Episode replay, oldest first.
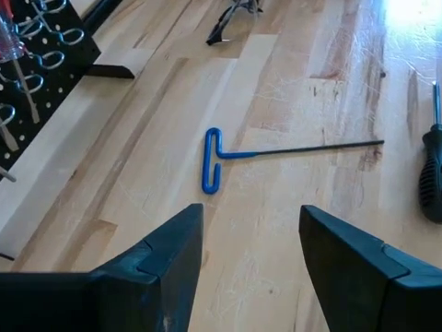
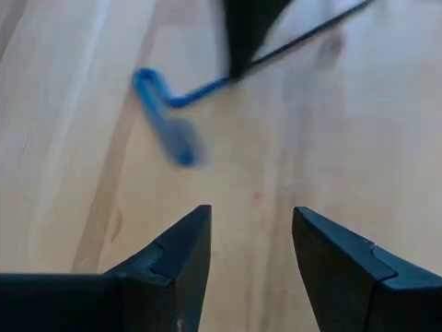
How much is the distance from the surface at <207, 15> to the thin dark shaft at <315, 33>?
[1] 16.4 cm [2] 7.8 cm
2

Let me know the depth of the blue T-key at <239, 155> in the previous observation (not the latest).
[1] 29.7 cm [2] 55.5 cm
1

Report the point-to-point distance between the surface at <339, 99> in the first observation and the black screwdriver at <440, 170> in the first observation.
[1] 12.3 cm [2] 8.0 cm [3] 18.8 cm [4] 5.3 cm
1

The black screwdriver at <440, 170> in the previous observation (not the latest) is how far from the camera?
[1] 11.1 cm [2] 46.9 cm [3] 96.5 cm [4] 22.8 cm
4

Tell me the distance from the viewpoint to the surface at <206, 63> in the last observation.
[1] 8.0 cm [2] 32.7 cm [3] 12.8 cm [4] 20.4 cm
4

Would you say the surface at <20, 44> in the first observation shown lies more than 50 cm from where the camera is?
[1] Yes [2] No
2

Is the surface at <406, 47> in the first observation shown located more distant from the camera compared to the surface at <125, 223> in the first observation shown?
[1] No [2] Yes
2

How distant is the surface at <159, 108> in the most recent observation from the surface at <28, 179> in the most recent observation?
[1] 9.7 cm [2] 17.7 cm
1

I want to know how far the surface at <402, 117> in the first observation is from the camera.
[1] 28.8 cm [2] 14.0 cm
1

